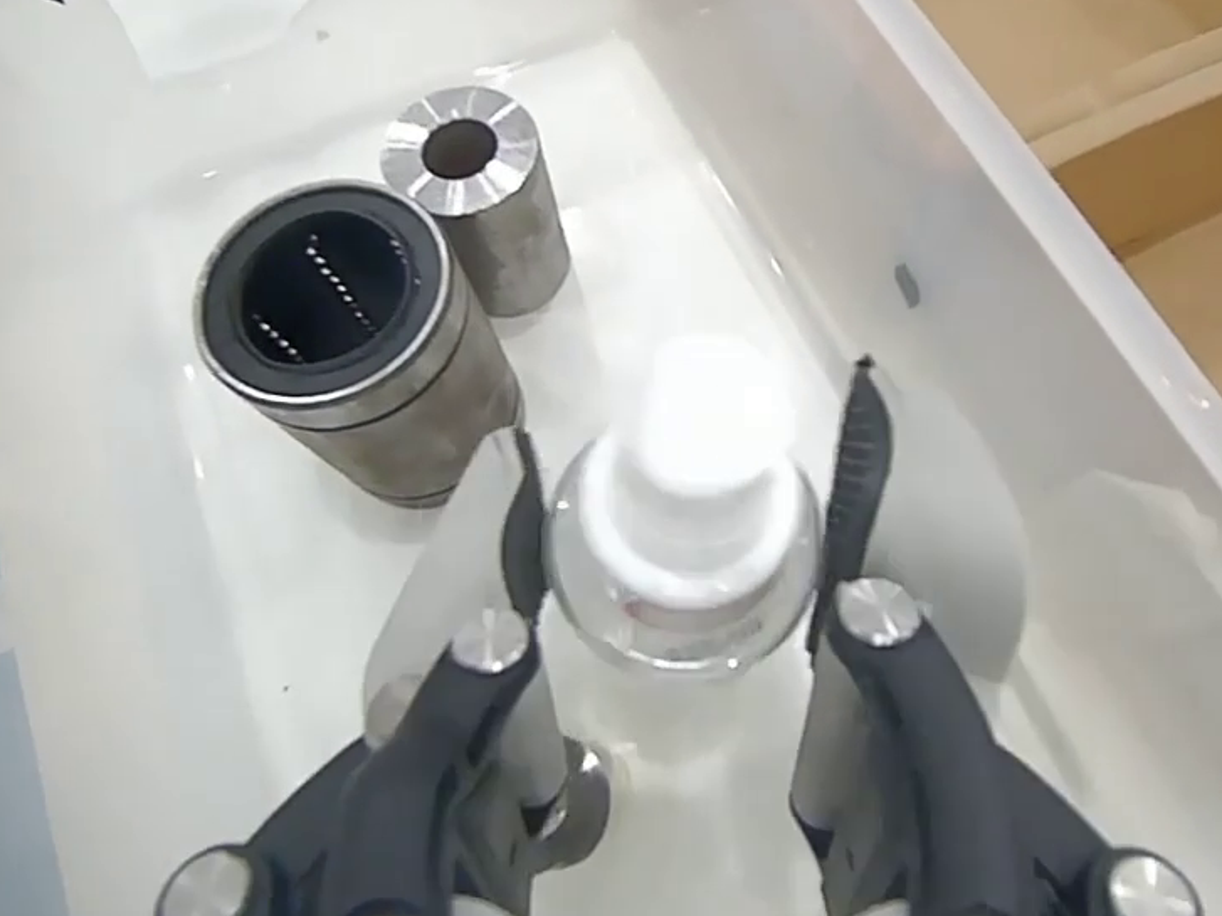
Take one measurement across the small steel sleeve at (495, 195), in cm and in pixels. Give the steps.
Actual size ≈ 5.8 cm
Edge pixels: (420, 99), (563, 282)
Apparent size = √((563 - 420)² + (282 - 99)²) = 232 px
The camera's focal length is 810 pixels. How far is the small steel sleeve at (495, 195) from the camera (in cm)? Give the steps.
Distance from the camera = focal length × actual size / apparent size = 810 × 5.8 / 232 = 20.2 cm
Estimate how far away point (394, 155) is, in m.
0.192
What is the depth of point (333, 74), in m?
0.239
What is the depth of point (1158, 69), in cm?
17.8
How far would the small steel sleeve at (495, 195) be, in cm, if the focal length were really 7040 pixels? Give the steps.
Distance from the camera = focal length × actual size / apparent size = 7040 × 5.8 / 232 = 176.0 cm
